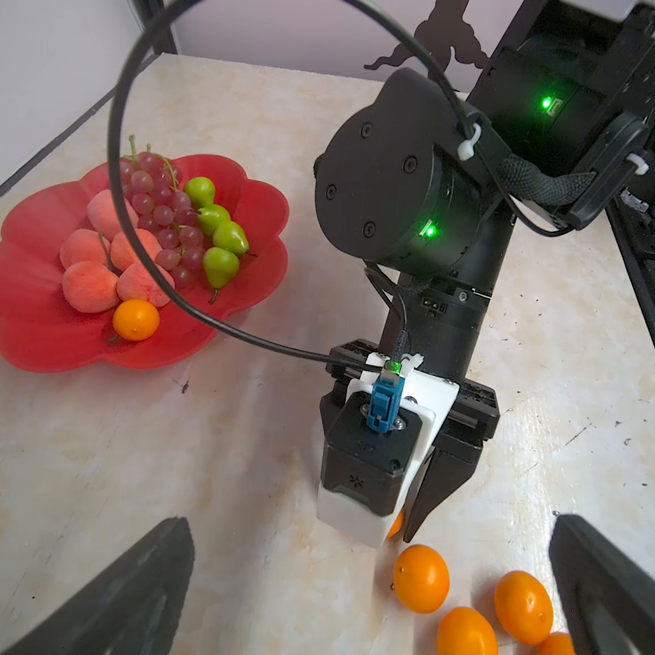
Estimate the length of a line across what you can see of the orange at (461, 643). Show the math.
Real span ≈ 3.2 cm
Opposite edges: (437, 643), (496, 643)
Apparent span = 496 - 437 = 59 px
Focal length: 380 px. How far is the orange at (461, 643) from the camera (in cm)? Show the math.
Distance = focal length * real span / apparent span = 380 * 3.2 / 59 = 20.6 cm
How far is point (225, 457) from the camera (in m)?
0.28
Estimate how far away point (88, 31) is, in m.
0.57
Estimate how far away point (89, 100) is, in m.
0.58
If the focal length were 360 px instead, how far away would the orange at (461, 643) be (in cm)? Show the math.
Distance = focal length * real span / apparent span = 360 * 3.2 / 59 = 19.5 cm
